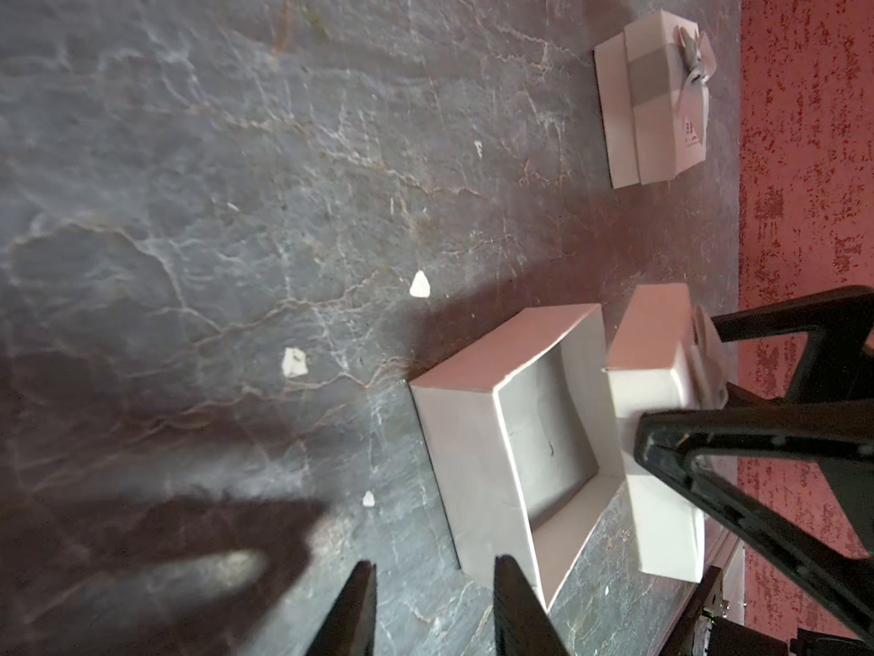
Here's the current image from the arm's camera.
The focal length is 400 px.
### Determine the axial distance between the fingertips and the open box at pixel <456, 461>. (in centimetres)
3 cm

